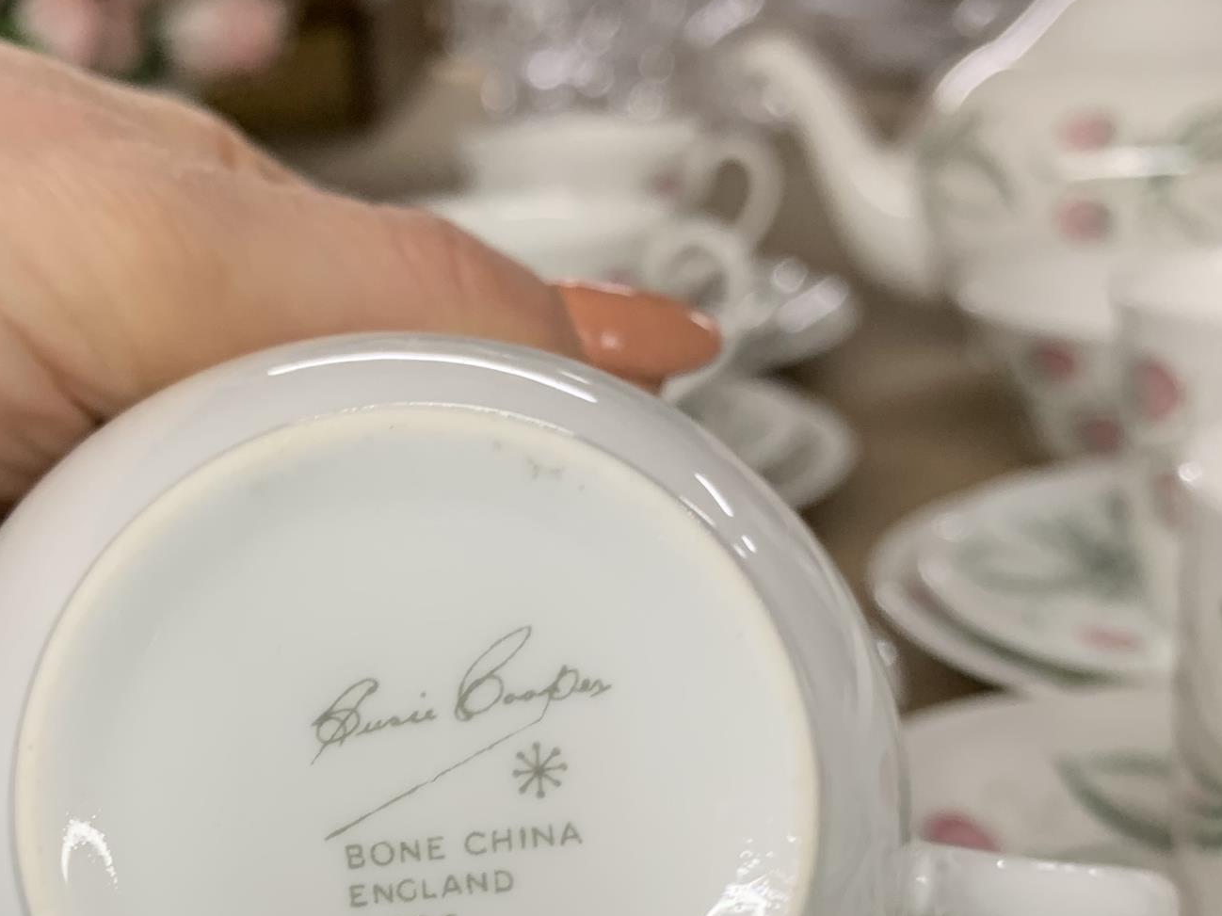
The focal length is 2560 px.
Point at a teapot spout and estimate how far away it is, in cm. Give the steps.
Pixel: (847, 164)
Edges: (760, 35), (934, 294)
Size in pixels = sqrt((934 - 760)**2 + (294 - 35)**2) = 312 px
Real size ~ 8.0 cm
Distance from the camera = focal length * real size / size in pixels = 2560 * 8.0 / 312 = 65.6 cm
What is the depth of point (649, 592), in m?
0.274
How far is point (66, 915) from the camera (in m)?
0.268
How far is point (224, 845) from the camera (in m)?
0.270
